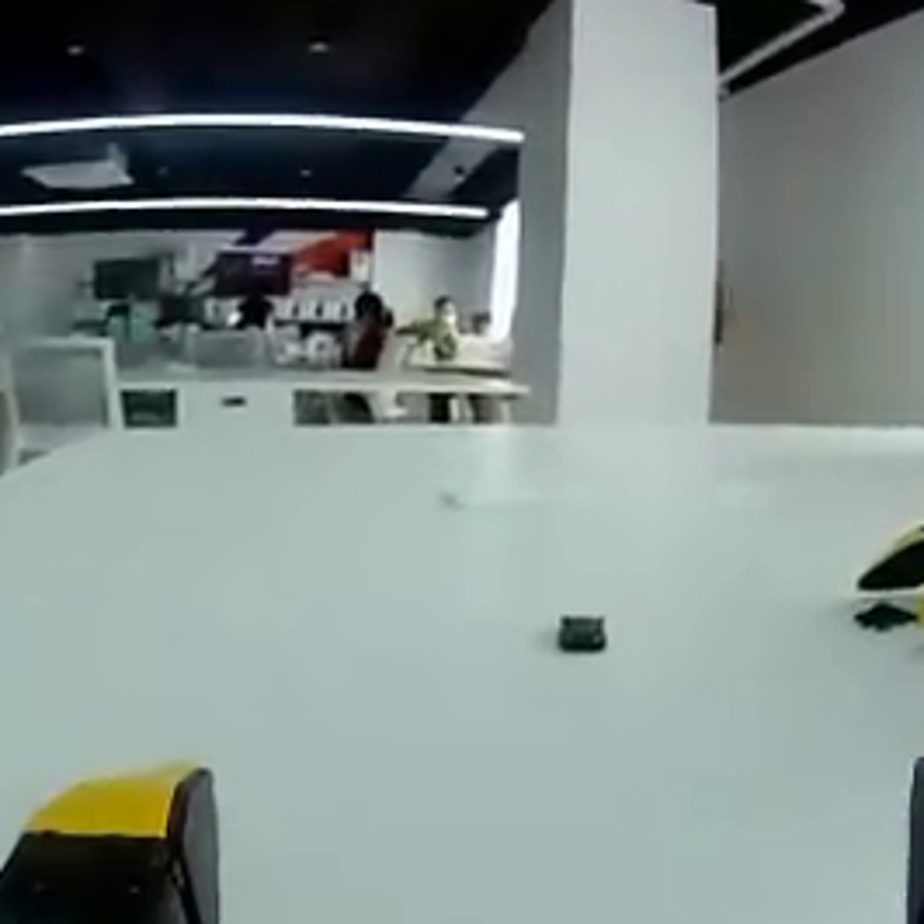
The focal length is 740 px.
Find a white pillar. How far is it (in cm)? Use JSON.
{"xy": [613, 81], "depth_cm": 284.3}
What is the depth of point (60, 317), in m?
4.707
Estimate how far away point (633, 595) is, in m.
0.360
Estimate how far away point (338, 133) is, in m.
4.560
